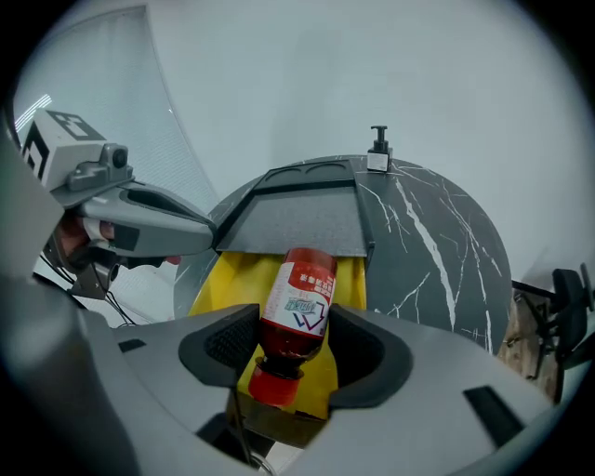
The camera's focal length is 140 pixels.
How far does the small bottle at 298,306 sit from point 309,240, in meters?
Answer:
about 0.089 m
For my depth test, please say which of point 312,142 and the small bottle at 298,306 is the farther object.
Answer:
point 312,142
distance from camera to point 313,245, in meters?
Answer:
about 0.152 m
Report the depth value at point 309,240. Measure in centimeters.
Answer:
about 16.0 cm
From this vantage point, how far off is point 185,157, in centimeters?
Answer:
about 66.4 cm
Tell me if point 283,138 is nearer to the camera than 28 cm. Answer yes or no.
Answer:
no
